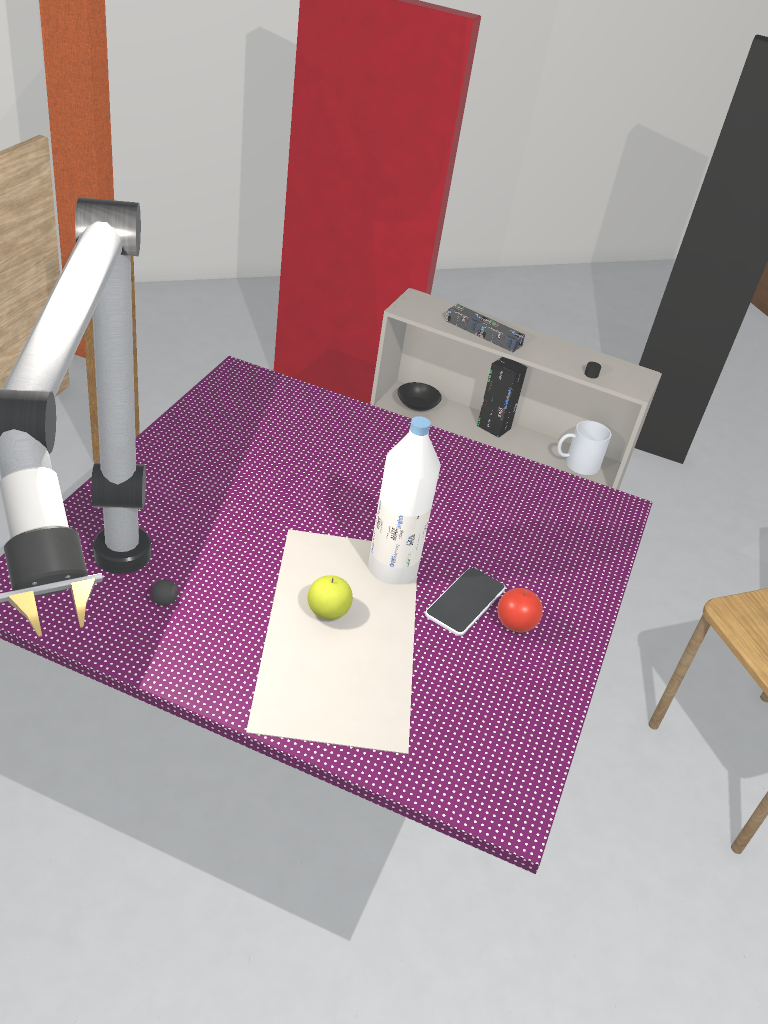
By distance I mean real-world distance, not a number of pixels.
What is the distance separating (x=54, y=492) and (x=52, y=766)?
4.708ft

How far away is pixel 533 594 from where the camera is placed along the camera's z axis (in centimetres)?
159.7

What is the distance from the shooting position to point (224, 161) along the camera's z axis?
388.4 cm

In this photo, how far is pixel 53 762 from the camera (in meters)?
2.283

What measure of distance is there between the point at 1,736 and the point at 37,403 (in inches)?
59.67

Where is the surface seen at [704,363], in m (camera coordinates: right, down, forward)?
(1.108, -0.513, 3.339)

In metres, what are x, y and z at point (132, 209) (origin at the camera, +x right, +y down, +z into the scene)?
(-0.330, -0.397, 1.267)

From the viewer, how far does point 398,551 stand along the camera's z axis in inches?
63.47

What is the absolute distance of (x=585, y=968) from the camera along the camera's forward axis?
2.075 metres

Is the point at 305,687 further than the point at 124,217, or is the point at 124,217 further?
the point at 305,687

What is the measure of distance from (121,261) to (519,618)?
2.675ft

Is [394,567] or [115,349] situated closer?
[115,349]

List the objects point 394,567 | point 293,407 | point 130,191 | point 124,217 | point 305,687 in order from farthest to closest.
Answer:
point 130,191, point 293,407, point 394,567, point 305,687, point 124,217

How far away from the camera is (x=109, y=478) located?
1.492 m

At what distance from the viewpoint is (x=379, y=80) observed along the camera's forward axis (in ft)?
9.437

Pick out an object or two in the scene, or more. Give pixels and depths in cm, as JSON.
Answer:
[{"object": "bottle", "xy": [404, 506], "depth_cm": 155.0}, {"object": "phone", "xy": [465, 601], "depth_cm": 164.5}]

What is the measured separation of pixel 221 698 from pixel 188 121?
2960 mm

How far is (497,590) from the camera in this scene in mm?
1676
